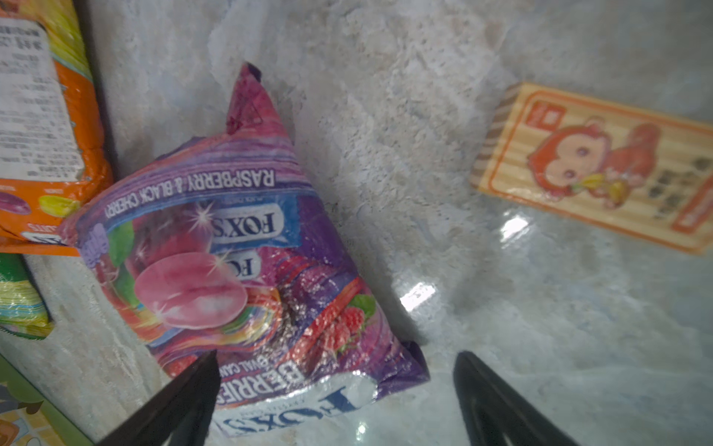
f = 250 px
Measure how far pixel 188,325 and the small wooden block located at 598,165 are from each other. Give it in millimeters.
~149 mm

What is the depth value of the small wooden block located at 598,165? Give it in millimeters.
~68 mm

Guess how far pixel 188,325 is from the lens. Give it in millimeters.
~105 mm

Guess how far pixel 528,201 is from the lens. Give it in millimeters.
~75 mm

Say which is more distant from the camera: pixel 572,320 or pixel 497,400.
Pixel 572,320

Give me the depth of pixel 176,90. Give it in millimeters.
~110 mm

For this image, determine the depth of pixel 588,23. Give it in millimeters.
~69 mm

